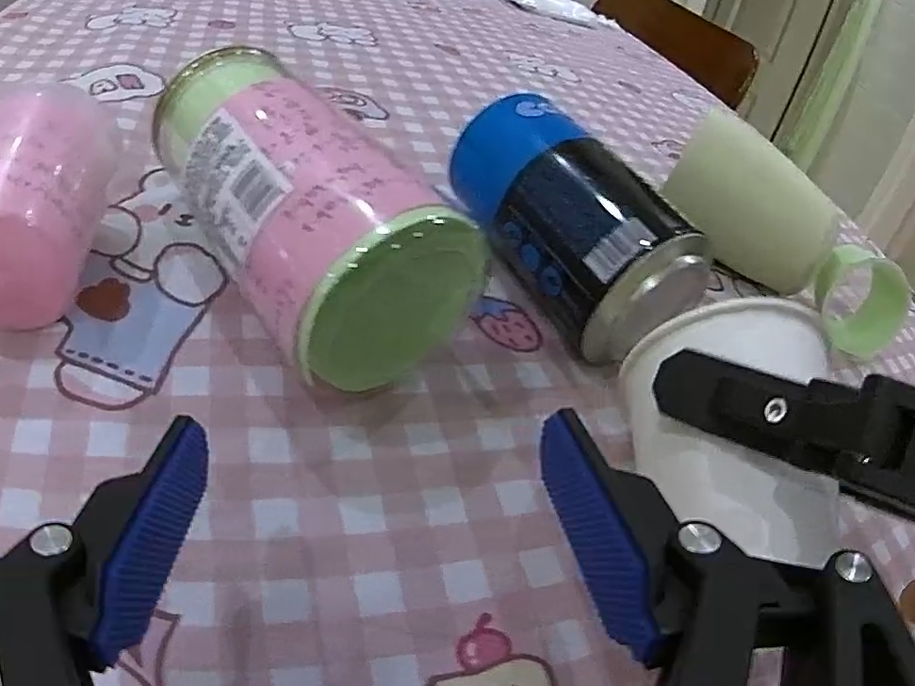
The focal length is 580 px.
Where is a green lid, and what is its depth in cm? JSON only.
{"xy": [400, 294], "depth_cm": 16.0}
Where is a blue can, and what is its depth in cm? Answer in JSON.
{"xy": [604, 256], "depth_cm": 18.7}
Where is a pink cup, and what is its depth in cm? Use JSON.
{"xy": [13, 226], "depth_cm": 14.5}
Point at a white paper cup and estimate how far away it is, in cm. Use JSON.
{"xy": [777, 512], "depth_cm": 10.2}
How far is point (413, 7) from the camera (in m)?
0.616
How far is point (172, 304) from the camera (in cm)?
20.0
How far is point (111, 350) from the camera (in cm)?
17.8
